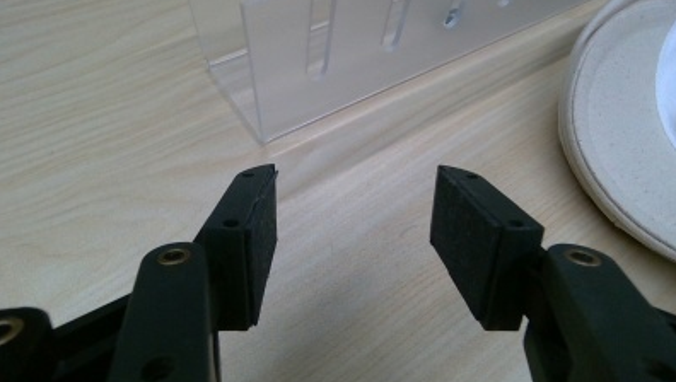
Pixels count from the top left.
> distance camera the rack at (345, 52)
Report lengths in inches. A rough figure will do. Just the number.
6
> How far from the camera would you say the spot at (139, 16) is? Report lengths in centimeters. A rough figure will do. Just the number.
22
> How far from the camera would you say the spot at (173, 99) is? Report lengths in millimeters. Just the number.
181
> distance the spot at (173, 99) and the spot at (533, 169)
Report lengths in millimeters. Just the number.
175
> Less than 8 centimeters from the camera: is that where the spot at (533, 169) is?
No
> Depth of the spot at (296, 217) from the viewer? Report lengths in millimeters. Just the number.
150
